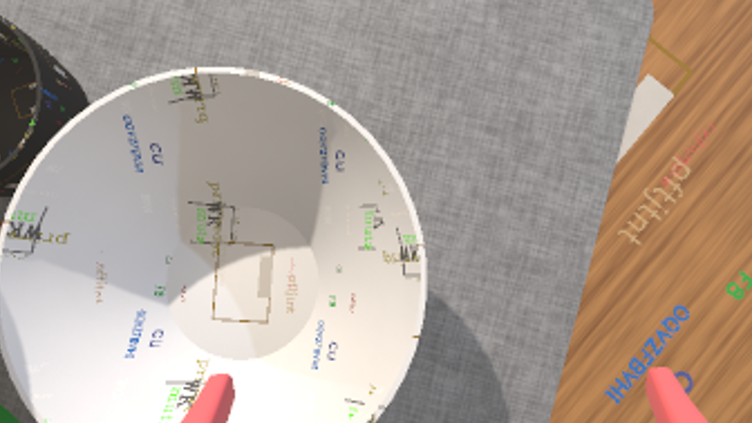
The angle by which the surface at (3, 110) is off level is 0°.
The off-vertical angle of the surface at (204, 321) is 90°.
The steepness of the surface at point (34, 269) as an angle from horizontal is 50°.
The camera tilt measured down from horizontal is 82°.
